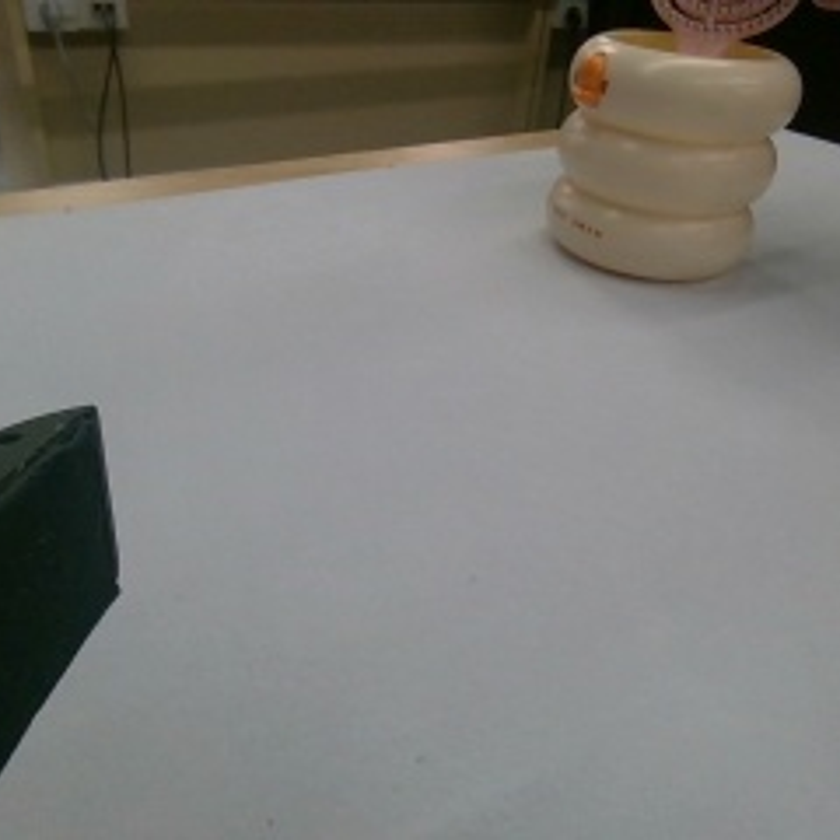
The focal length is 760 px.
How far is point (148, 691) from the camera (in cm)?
16.5
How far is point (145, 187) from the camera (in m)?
0.480
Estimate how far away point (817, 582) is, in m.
0.208
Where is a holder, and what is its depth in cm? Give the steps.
Pixel: (670, 173)
Edges: (563, 136), (770, 172)
Apparent size = sqrt((770 - 563)^2 + (172 - 136)^2) = 210 px
Physical size: about 9.4 cm
Distance = focal length * physical size / apparent size = 760 * 9.4 / 210 = 34.0 cm
